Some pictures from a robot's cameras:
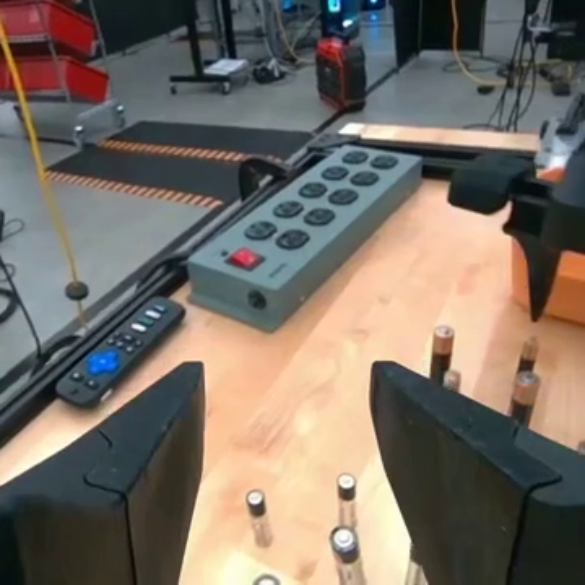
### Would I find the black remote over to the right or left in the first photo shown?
left

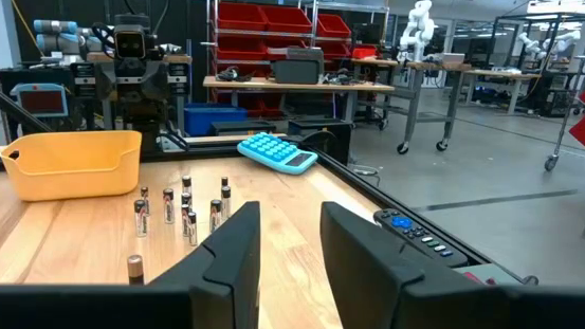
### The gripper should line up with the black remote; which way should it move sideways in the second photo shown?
right

